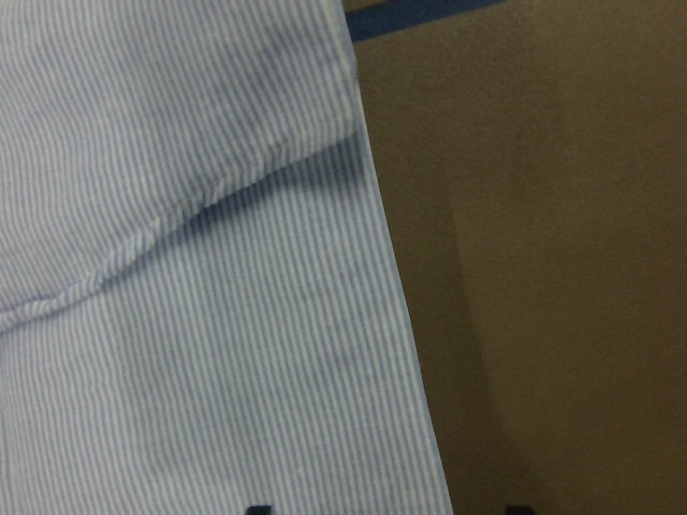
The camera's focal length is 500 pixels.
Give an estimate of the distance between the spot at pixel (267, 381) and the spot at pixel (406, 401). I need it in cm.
Approximately 4.8cm.

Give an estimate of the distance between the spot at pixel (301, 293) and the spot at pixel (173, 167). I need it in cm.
Approximately 6.2cm.

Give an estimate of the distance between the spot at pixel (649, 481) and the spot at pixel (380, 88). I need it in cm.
Approximately 14.7cm.

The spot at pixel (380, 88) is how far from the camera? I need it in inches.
Somewhere near 6.3in.

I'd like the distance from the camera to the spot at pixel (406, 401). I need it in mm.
I'd say 161mm.

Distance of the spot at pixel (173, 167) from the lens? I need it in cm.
Depth: 17.0cm.

